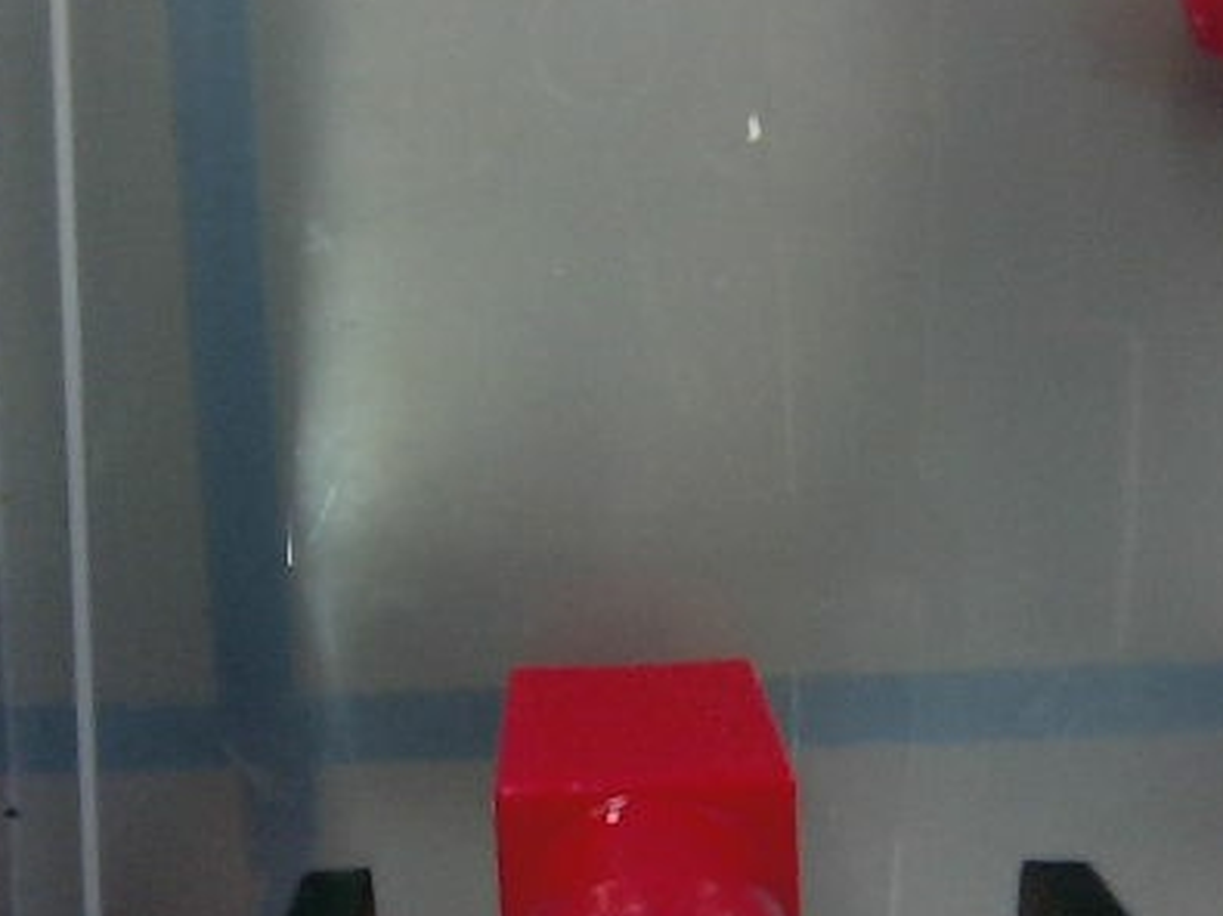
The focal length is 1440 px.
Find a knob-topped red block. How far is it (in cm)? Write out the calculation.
Position in the image: (645, 775)
Opposite edges: (503, 906), (797, 893)
Size in pixels = √((797 - 503)² + (906 - 893)²) = 294 px
Real size ≈ 2.9 cm
Distance = focal length × real size / size in pixels = 1440 × 2.9 / 294 = 14.2 cm
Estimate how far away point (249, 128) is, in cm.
17.8
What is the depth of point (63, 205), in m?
0.179
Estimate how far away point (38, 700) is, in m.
0.188
